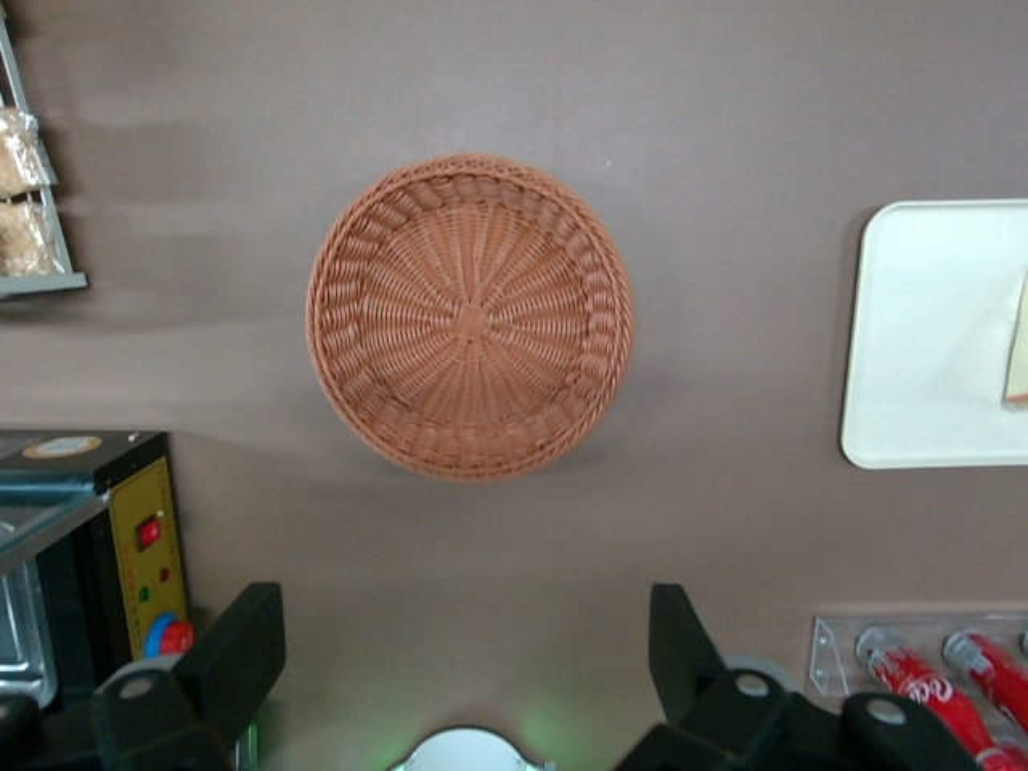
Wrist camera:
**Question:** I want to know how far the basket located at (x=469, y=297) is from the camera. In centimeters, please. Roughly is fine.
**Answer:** I'd estimate 59 cm.

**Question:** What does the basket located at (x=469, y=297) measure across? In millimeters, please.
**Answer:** My estimate is 290 mm.

